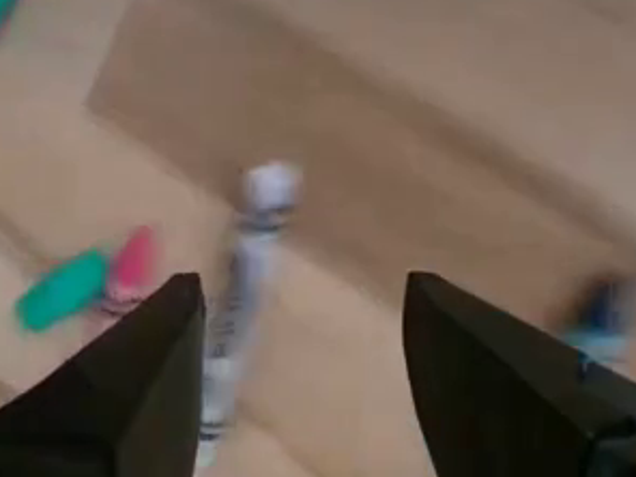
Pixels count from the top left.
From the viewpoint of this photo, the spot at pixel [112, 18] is 5.4 inches away.
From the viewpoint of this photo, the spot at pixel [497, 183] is 5.4 inches away.
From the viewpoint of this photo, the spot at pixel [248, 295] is 6.3 inches away.
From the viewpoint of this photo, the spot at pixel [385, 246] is 5.8 inches away.
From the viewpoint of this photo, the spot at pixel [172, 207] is 6.0 inches away.
